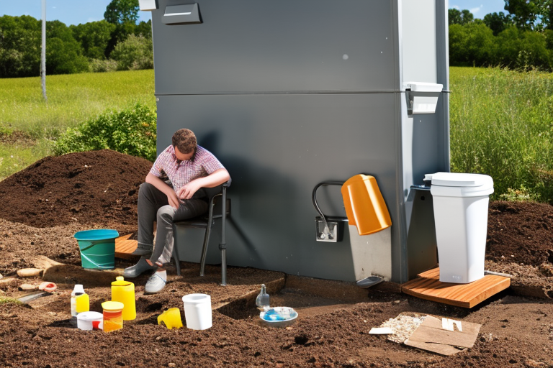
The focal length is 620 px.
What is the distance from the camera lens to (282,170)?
201 inches

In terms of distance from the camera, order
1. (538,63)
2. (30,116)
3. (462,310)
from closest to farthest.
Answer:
(462,310), (30,116), (538,63)

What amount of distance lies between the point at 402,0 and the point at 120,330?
9.90 ft

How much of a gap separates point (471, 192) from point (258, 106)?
1.84m

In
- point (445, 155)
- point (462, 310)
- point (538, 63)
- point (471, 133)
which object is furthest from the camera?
point (538, 63)

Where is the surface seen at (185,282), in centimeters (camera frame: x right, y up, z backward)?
(-74, -80, -502)

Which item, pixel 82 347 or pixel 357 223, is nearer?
pixel 82 347

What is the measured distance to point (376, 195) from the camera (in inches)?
179

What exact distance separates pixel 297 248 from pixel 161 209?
1147 millimetres

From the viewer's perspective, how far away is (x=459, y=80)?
34.5 ft

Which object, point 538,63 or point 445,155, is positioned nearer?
point 445,155

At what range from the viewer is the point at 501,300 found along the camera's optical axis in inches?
181

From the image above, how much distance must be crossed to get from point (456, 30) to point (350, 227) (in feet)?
98.0

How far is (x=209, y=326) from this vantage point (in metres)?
3.93

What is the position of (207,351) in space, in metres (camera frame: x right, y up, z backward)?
(-0.39, -0.96, -3.55)

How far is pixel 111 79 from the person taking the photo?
107 feet

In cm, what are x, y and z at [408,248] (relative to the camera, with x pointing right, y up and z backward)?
(101, -49, -472)

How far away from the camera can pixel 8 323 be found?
155 inches

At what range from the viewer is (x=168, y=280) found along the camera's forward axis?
16.8 feet

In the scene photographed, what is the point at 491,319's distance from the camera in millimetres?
4121

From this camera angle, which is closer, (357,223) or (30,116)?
(357,223)

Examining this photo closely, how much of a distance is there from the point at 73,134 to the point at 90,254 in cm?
547

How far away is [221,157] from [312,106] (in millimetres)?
1028
